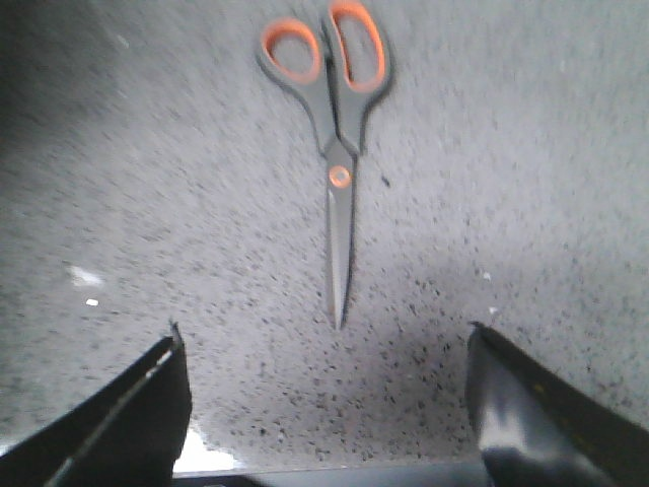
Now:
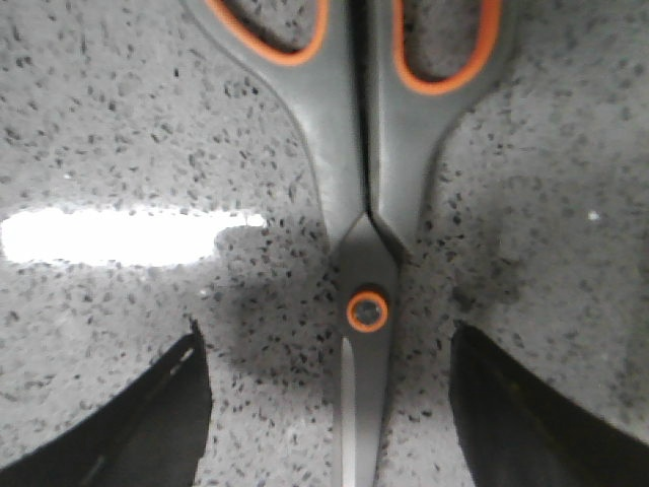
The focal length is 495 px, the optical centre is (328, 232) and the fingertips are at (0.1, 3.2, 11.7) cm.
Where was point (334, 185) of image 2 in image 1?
[322, 123]
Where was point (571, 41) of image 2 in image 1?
[416, 79]
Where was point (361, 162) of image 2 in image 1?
[333, 115]
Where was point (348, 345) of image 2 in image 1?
[331, 194]
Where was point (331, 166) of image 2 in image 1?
[320, 115]
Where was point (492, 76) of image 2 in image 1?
[385, 84]
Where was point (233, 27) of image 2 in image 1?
[278, 67]
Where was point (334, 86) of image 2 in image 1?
[321, 88]
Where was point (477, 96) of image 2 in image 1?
[380, 92]
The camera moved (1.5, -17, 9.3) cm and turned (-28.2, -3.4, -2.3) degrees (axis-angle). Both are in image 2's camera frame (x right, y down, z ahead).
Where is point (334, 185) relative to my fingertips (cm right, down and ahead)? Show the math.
Match in image 1: (322, 123)
Lens distortion: small
Without the rotation = (322, 123) rotated by (28.2, 3.4, 2.3) degrees = (366, -193)
Shift in y = -193 - 185 = -378 px
Pixels from centre = -193 - 232 = -425 px
Depth = (focal length * move down - pixels from centre * move ahead) / shift = (495 * (-17) - (-425) * 9.3) / (-378) = (-8415 - (-3952.5)) / (-378) = -4462.5 / (-378) = 11.8 cm
Right of the camera = (x - centre x) * depth / focal length = (334 - 328) * 11.8 / 495 = 0.1 cm
Down from the camera = (y - centre y) * depth / focal length = (185 - 232) * 11.8 / 495 = -1.1 cm
From the fingertips = (right, down, depth) - fingertips = (0.1, -1.1, 11.8) - (0.1, 3.2, 11.7) = (0.0, -4.3, 0.1) cm
If I closed now, would that point be between the fingertips? no
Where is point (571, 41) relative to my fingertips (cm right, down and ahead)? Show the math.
Match in image 1: (416, 79)
Lens distortion: small
Without the rotation = (416, 79) rotated by (28.2, 3.4, 2.3) degrees = (500, -269)
Shift in y = -269 - 41 = -310 px
Pixels from centre = -269 - 232 = -501 px
Depth = (focal length * move down - pixels from centre * move ahead) / shift = (495 * (-17) - (-501) * 9.3) / (-310) = (-8415 - (-4659.3)) / (-310) = -3755.7 / (-310) = 12.1 cm
Right of the camera = (x - centre x) * depth / focal length = (571 - 328) * 12.1 / 495 = 5.9 cm
Down from the camera = (y - centre y) * depth / focal length = (41 - 232) * 12.1 / 495 = -4.7 cm
From the fingertips = (right, down, depth) - fingertips = (5.9, -4.7, 12.1) - (0.1, 3.2, 11.7) = (5.8, -7.9, 0.4) cm
If I closed now, would that point be between the fingertips? no
